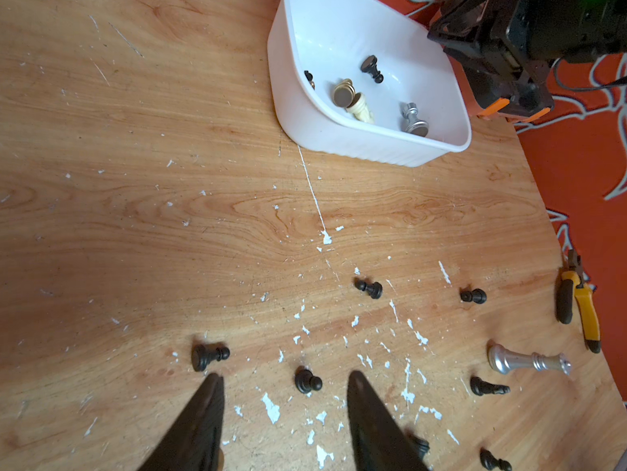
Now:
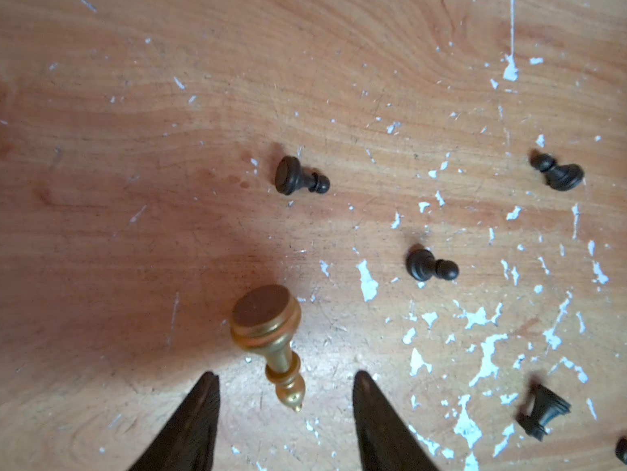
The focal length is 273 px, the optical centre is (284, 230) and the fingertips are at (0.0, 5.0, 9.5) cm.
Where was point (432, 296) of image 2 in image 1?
[319, 399]
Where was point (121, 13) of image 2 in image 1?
[70, 290]
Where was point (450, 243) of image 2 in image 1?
[320, 356]
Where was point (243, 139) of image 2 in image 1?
[165, 341]
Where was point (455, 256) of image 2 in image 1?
[326, 364]
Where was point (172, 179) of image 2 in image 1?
[116, 389]
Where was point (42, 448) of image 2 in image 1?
out of view
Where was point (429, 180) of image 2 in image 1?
[295, 321]
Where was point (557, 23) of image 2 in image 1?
[344, 205]
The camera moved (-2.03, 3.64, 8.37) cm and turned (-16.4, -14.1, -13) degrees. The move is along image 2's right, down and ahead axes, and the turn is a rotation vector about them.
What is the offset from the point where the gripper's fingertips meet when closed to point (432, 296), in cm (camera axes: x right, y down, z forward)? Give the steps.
In image 1: (319, 399)
Lens distortion: small
Corrected for the turn = (319, 399) rotated by (16.4, 14.1, 13) degrees = (353, 320)
Disparity in x = 353 − 432 = -79 px
Pixels from centre = 353 − 284 = 69 px
Depth = (focal length × move right − pixels from centre × move ahead) ÷ disparity = (273 × (-2.03) − 69 × 8.37) ÷ (-79) = (-554.19 − 577.53) ÷ (-79) = -1131.72 ÷ (-79) = 14.3 cm
Right of the camera ≈ 7.8 cm
Down from the camera ≈ 3.2 cm
From the fingertips = (right, down, depth) − fingertips = (7.8, 3.2, 14.3) − (0.0, 5.0, 9.5) = (7.8, -1.8, 4.8) cm
Between the fingers? no
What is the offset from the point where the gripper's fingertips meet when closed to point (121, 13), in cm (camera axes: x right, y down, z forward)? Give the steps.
In image 1: (70, 290)
Lens distortion: small, but non-square pixels can throw off triangulation
Estimated depth ≈ 10.5 cm
Right of the camera ≈ -6.3 cm
Down from the camera ≈ -7.9 cm
From the fingertips = (right, down, depth) − fingertips = (-6.3, -7.9, 10.5) − (0.0, 5.0, 9.5) = (-6.3, -12.9, 1.0) cm
Between the fingers? no
